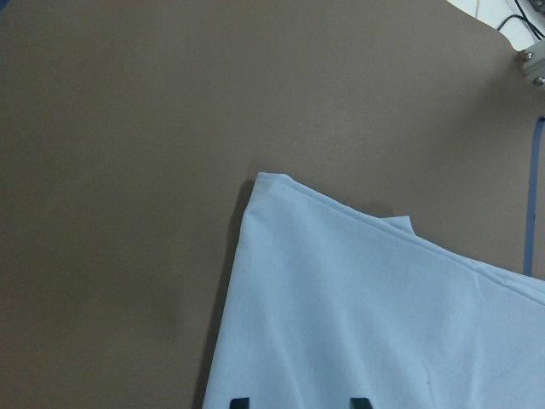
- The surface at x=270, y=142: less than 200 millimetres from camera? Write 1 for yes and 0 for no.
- 0
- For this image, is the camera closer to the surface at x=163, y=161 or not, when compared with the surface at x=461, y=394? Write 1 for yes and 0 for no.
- 1
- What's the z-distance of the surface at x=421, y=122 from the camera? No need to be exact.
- 308 millimetres.
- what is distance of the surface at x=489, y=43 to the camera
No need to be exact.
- 370 millimetres.
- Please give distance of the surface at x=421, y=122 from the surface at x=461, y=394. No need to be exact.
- 196 millimetres.
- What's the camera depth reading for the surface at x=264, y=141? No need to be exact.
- 248 millimetres.
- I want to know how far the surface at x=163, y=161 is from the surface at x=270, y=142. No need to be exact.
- 68 millimetres.
